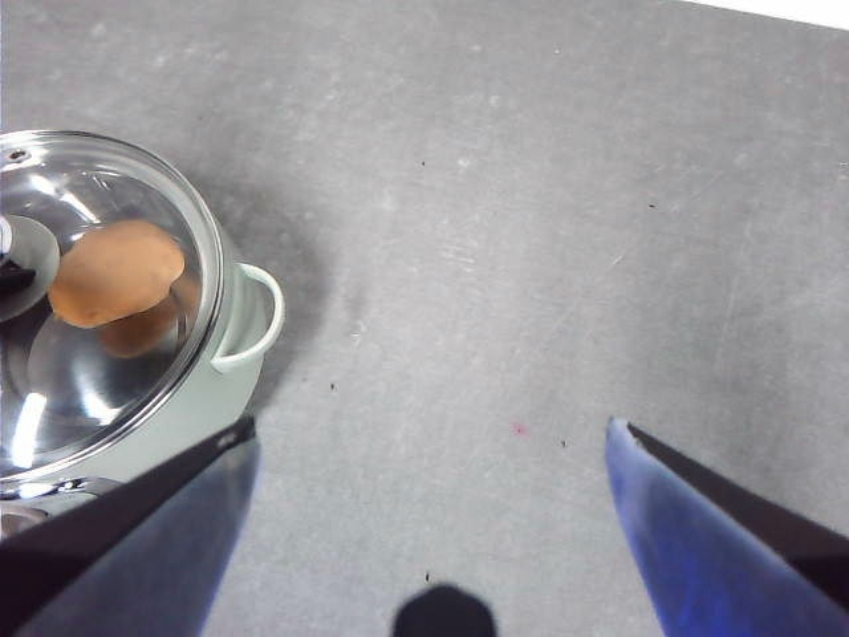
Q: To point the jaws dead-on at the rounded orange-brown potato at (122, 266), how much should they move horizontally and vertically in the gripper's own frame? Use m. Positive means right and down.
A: (-0.212, 0.043)
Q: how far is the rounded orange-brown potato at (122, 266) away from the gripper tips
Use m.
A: 0.353
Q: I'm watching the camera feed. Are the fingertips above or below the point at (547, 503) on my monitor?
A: Above.
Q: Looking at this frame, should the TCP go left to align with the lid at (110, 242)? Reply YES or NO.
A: YES.
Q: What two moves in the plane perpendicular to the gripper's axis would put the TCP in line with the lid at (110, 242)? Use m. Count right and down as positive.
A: (-0.221, 0.029)
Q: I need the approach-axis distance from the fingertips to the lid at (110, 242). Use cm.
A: 28.7
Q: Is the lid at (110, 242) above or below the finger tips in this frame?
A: Above.
